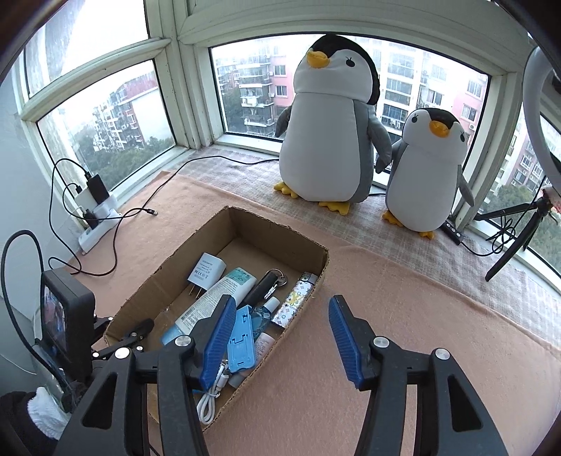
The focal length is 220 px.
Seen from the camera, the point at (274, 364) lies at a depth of 22.3 cm.
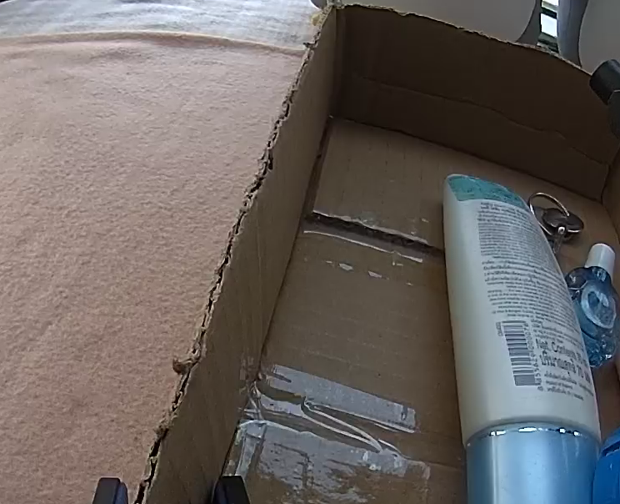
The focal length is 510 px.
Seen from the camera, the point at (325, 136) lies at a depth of 23.3 cm.
